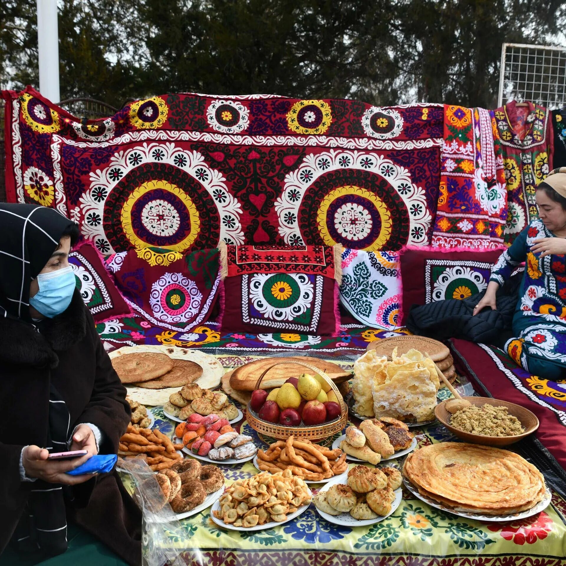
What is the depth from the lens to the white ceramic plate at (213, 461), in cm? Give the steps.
Opposite edges: (181, 450), (253, 457)
Physical size across the line of sight ≈ 28.5 cm
Size in the image = √((253 - 181)² + (457 - 450)²) = 72 px
Focal length ≈ 540 px
Depth = focal length × physical size / size in the image = 540 × 28.5 / 72 = 213.8 cm
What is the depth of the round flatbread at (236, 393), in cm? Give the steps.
Opposite edges: (226, 372), (246, 405)
Physical size across the line of sight ≈ 19.3 cm
Size in the image = √((246 - 226)² + (405 - 372)²) = 39 px
Depth = focal length × physical size / size in the image = 540 × 19.3 / 39 = 267.2 cm
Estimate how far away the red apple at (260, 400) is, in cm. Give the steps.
Opposite edges: (263, 389), (255, 412)
Physical size across the line of sight ≈ 10.1 cm
Size in the image = √((263 - 255)² + (412 - 389)²) = 24 px
Depth = focal length × physical size / size in the image = 540 × 10.1 / 24 = 227.2 cm
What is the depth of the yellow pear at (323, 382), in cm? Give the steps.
Opposite edges: (315, 374), (329, 391)
Physical size across the line of sight ≈ 9.5 cm
Size in the image = √((329 - 315)² + (391 - 374)²) = 22 px
Depth = focal length × physical size / size in the image = 540 × 9.5 / 22 = 233.2 cm
